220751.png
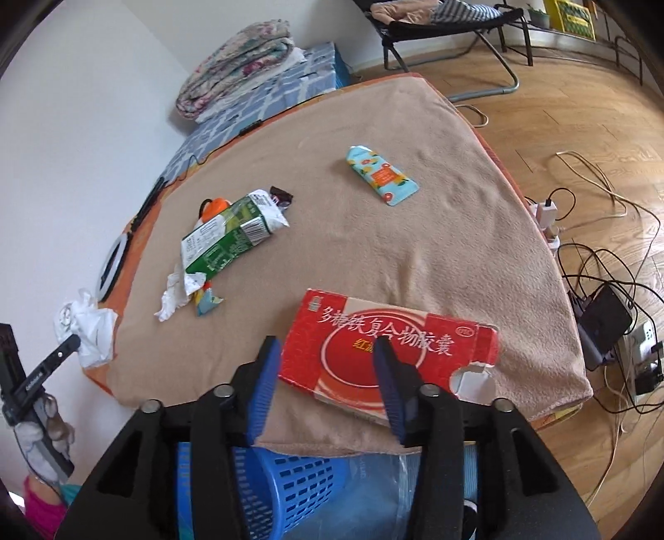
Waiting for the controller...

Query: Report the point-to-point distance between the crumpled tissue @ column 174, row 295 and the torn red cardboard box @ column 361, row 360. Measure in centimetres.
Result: ~25.3 centimetres
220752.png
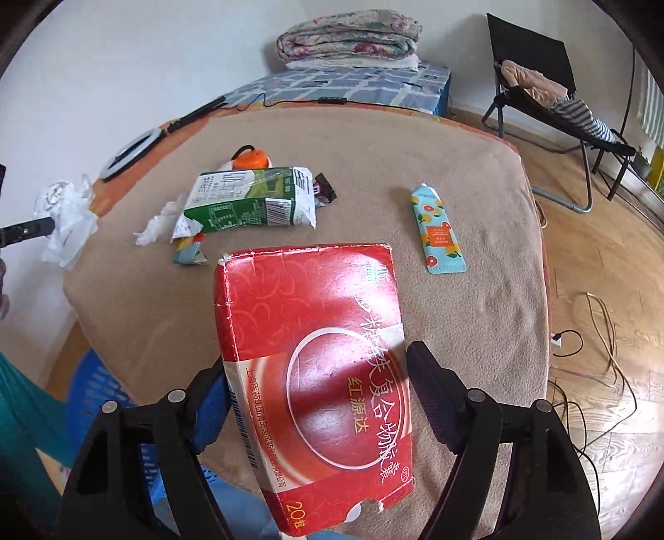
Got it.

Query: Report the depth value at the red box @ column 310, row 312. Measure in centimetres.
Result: ~9.3 centimetres
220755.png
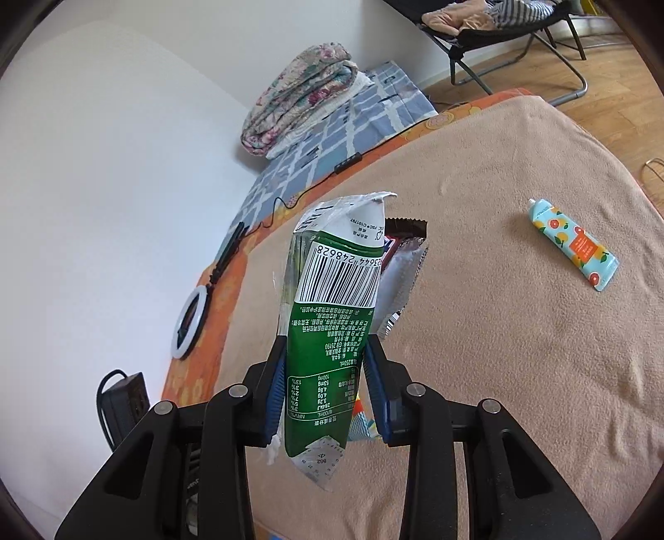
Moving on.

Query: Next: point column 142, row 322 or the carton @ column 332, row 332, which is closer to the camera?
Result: The carton @ column 332, row 332
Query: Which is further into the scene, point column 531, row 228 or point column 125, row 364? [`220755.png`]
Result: Point column 125, row 364
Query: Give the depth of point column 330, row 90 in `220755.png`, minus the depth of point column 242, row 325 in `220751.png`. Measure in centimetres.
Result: 71.7 centimetres
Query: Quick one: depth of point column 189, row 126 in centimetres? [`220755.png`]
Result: ~109.2 centimetres
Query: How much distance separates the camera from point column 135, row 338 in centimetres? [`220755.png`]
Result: ~68.7 centimetres
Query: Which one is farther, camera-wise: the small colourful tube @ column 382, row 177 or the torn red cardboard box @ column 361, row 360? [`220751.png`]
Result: The small colourful tube
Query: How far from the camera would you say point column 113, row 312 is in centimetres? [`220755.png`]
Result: ~64.7 centimetres
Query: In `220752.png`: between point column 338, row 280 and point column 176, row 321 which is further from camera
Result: Point column 176, row 321
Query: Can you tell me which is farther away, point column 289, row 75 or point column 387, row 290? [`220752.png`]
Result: Point column 289, row 75
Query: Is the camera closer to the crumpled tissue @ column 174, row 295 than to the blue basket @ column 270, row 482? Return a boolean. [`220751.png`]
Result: False
